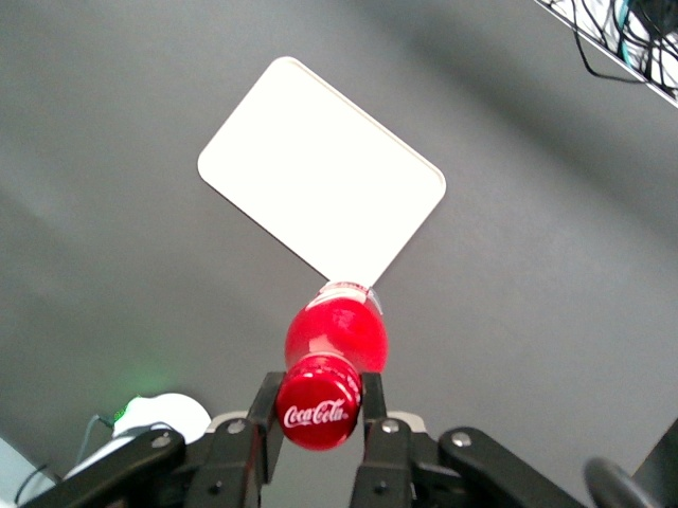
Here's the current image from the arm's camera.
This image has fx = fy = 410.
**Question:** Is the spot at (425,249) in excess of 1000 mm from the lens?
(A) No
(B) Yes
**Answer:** (A)

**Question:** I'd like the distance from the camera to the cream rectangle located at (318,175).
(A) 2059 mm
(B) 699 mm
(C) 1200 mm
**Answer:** (B)

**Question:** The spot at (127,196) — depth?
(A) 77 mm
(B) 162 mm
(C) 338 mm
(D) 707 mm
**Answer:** (D)

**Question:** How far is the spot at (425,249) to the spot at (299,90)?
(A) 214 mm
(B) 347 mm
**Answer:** (B)

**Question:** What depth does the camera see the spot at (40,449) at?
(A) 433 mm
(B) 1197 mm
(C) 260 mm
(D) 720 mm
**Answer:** (D)

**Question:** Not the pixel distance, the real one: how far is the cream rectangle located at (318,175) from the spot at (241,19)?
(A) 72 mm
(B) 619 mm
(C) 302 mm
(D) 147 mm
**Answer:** (C)

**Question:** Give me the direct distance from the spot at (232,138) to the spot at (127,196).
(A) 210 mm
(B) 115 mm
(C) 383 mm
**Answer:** (A)

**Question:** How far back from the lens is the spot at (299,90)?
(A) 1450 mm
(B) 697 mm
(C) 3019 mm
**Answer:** (B)

